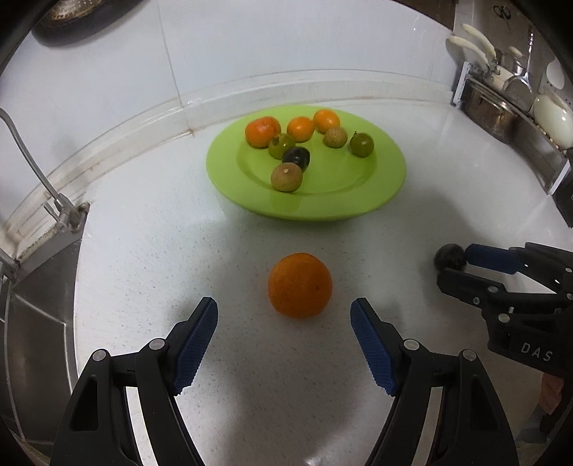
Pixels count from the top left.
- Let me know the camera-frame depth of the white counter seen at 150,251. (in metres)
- The camera is 0.172 meters from the white counter seen at 150,251.
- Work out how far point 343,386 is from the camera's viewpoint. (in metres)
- 0.112 meters.
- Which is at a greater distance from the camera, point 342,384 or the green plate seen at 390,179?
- That would be the green plate seen at 390,179.
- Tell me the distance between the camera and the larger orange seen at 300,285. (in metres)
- Looks like 0.116 meters.
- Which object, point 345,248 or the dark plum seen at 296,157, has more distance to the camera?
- Looks like the dark plum seen at 296,157.
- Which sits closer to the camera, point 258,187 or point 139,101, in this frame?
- Point 258,187, by the look of it.
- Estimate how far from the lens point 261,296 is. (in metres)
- 0.148 meters from the camera.
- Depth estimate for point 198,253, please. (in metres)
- Maybe 0.168 meters.
